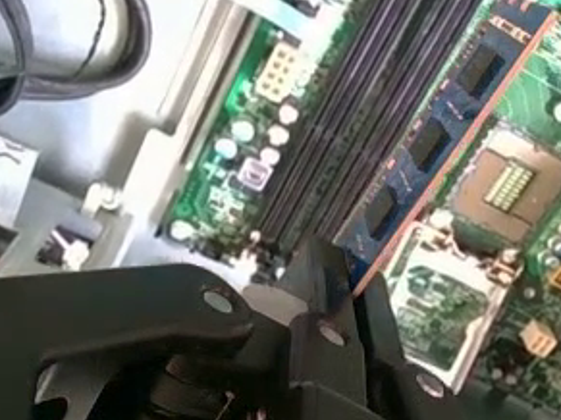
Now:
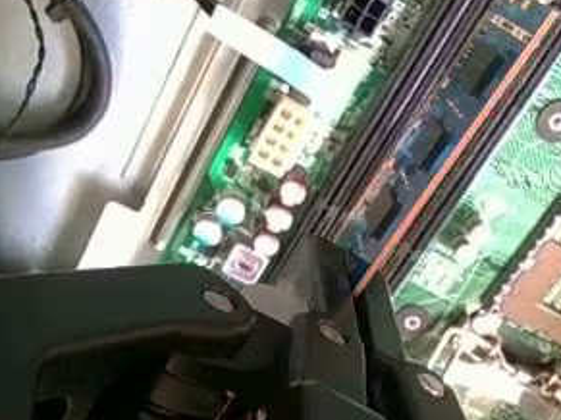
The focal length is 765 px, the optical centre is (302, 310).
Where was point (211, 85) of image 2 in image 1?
[226, 36]
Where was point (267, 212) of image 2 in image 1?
[269, 131]
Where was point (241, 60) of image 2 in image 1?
[249, 14]
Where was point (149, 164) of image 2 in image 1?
[180, 99]
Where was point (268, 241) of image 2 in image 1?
[271, 153]
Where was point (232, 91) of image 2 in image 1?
[242, 40]
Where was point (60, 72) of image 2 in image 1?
[115, 27]
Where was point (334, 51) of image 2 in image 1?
[315, 5]
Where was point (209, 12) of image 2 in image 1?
out of view
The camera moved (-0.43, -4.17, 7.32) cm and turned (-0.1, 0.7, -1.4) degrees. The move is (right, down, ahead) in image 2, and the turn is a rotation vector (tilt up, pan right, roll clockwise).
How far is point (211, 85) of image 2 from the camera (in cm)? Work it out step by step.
In image 1: (226, 36)
Lens distortion: small
With the camera's turn undone = (226, 36) rotated by (0.1, -0.7, 1.4) degrees = (223, 32)
Shift in y = 32 - 85 = -53 px
Pixels from centre = 32 - 310 = -278 px
Depth = (focal length × move down - pixels from centre × move ahead) / shift = (765 × (-4.17) - (-278) × 7.32) / (-53) = (-3190.05 - (-2034.96)) / (-53) = -1155.09 / (-53) = 21.8 cm
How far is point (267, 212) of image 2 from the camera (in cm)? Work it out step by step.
In image 1: (269, 131)
Lens distortion: small
With the camera's turn undone = (269, 131) rotated by (0.1, -0.7, 1.4) degrees = (264, 129)
Shift in y = 129 - 212 = -83 px
Pixels from centre = 129 - 310 = -181 px
Depth = (focal length × move down - pixels from centre × move ahead) / shift = (765 × (-4.17) - (-181) × 7.32) / (-83) = (-3190.05 - (-1324.92)) / (-83) = -1865.13 / (-83) = 22.5 cm
